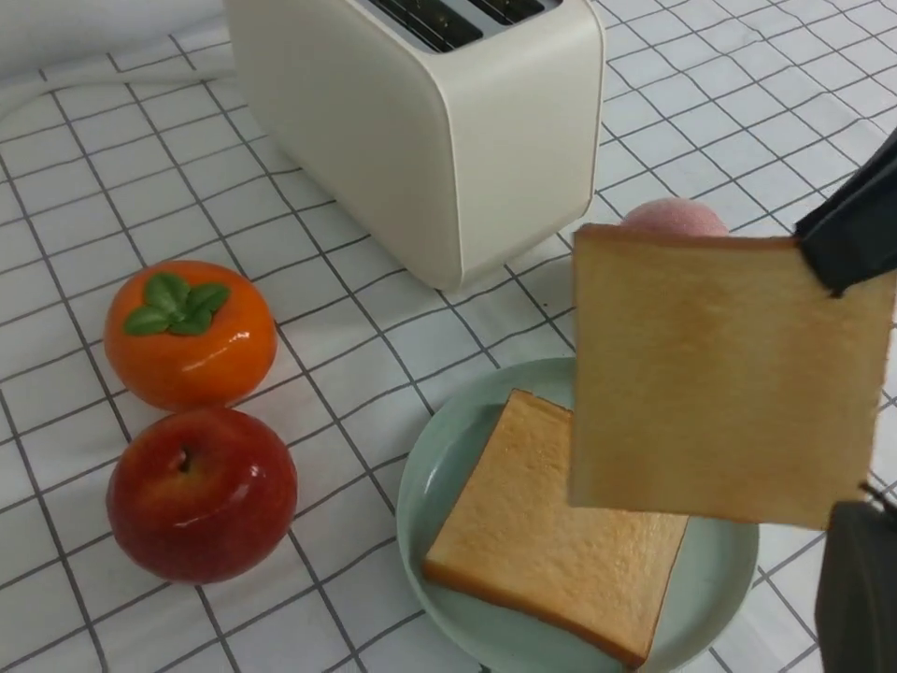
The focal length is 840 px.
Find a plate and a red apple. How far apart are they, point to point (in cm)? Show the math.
Plate: at (513, 643), depth ≈ 39.8 cm
Red apple: at (202, 484), depth ≈ 36.2 cm
Offset across the image ≈ 15.4 cm
Depth offset = 39.8 - 36.2 = 3.6 cm
Distance = √(offset across the image² + depth offset²) = √(15.4² + 3.6²) = 15.8 cm
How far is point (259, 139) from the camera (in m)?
0.597
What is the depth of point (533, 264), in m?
0.547
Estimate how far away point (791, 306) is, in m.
0.292
